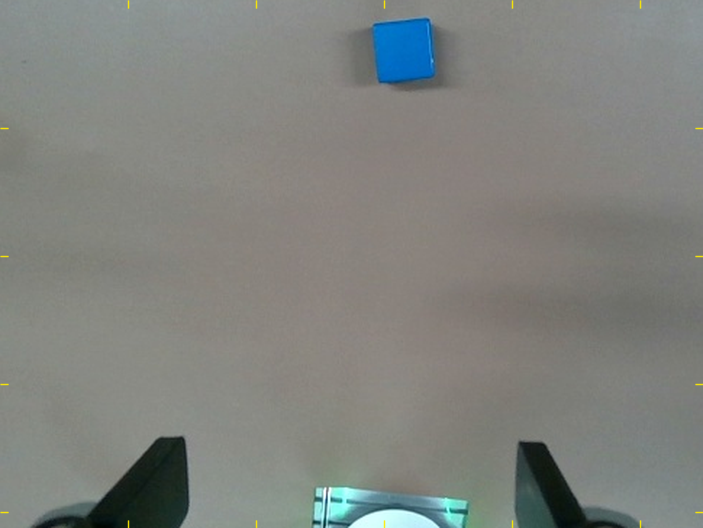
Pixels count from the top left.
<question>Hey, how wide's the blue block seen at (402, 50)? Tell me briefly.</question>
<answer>Around 51 mm, I'd say.</answer>
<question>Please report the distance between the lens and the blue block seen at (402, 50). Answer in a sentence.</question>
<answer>It's 484 mm away.</answer>
